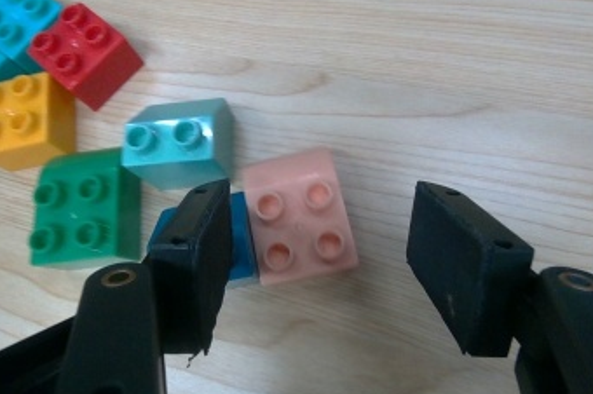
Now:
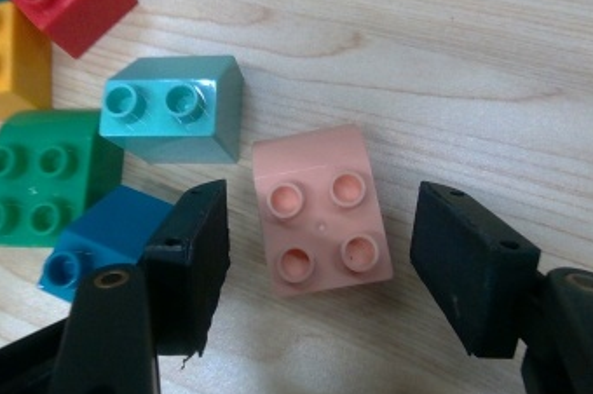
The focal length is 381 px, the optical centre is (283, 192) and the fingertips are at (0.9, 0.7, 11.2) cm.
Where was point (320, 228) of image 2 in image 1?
[298, 226]
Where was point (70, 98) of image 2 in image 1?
[92, 143]
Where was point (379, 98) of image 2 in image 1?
[344, 122]
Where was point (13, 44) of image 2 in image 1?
[48, 104]
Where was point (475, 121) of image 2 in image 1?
[424, 134]
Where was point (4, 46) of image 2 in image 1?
[41, 106]
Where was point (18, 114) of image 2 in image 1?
[53, 158]
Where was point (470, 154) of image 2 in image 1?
[422, 160]
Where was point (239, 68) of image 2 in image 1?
[230, 108]
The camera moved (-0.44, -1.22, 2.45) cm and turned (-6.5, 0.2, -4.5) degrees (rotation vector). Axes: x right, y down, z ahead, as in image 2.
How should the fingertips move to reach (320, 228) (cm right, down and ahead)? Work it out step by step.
Same point in image 1: (298, 226)
Lens distortion: small
With the camera's turn undone = (298, 226) rotated by (6.5, -0.2, 4.5) degrees = (296, 184)
Shift in y = 184 - 228 = -44 px
Pixels from centre = 184 - 192 = -8 px
Depth = (focal length · move down - pixels from centre · move ahead) / shift = (381 · (-1.22) - (-8) · 2.45) / (-44) = (-464.82 - (-19.6)) / (-44) = -445.22 / (-44) = 10.1 cm
Right of the camera = (x - centre x) · depth / focal length = (320 - 283) · 10.1 / 381 = 1.0 cm
Down from the camera = (y - centre y) · depth / focal length = (228 - 192) · 10.1 / 381 = 1.0 cm
Offset = (right, down, depth) - fingertips = (1.0, 1.0, 10.1) - (0.9, 0.7, 11.2) = (0.1, 0.3, -1.1) cm
Between the fingers? yes
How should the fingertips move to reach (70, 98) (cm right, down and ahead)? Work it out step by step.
Same point in image 1: (92, 143)
Lens distortion: small
With the camera's turn undone = (92, 143) rotated by (6.5, -0.2, 4.5) degrees = (92, 83)
Shift in x = 92 - 70 = 22 px
Pixels from centre = 92 - 283 = -191 px
Depth = (focal length · move right - pixels from centre · move ahead) / shift = (381 · (-0.44) - (-191) · 2.45) / 22 = (-167.64 - (-467.95)) / 22 = 300.31 / 22 = 13.7 cm
Right of the camera = (x - centre x) · depth / focal length = (70 - 283) · 13.7 / 381 = -7.7 cm
Down from the camera = (y - centre y) · depth / focal length = (98 - 192) · 13.7 / 381 = -3.4 cm
Offset = (right, down, depth) - fingertips = (-7.7, -3.4, 13.7) - (0.9, 0.7, 11.2) = (-8.6, -4.1, 2.5) cm
Between the fingers? no
